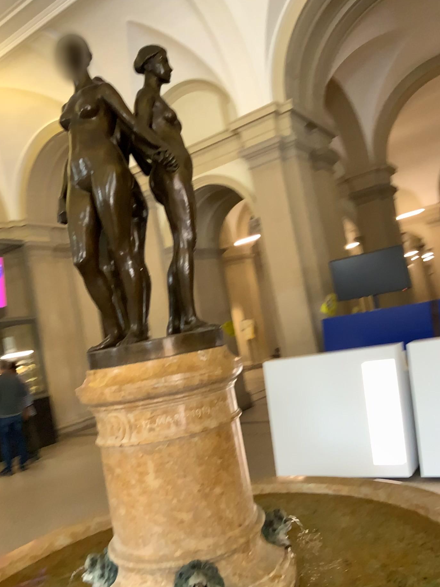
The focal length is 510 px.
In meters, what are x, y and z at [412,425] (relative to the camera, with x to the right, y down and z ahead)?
(1.64, 1.13, 4.37)

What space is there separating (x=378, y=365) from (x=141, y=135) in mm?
3536

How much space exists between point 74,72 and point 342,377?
376 centimetres

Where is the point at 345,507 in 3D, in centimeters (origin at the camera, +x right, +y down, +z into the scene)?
(51, 87, 209)

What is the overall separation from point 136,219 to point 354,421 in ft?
11.7

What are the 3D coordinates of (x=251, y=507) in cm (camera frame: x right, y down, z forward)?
(10, 66, 158)

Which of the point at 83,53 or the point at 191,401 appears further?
the point at 83,53

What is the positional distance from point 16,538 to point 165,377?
4.22 feet

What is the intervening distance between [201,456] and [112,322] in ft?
1.63

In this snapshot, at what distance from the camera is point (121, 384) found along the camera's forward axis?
1.44 m

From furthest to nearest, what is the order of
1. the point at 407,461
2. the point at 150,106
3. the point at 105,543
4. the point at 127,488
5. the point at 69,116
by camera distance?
1. the point at 407,461
2. the point at 105,543
3. the point at 150,106
4. the point at 69,116
5. the point at 127,488

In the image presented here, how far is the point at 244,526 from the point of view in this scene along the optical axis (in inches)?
59.6

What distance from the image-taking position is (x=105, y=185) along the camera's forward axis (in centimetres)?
150

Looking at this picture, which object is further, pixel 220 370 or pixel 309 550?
pixel 309 550

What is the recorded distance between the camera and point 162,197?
164 centimetres

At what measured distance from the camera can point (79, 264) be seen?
1.58 m

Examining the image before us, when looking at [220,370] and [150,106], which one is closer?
[220,370]

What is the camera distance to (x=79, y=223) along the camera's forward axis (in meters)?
1.54

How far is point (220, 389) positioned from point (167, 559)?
0.49m

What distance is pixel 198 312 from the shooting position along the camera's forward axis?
5.77 ft

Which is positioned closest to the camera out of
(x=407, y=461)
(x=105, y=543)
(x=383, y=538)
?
(x=383, y=538)

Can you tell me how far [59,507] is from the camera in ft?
8.13

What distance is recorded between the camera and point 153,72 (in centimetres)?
174
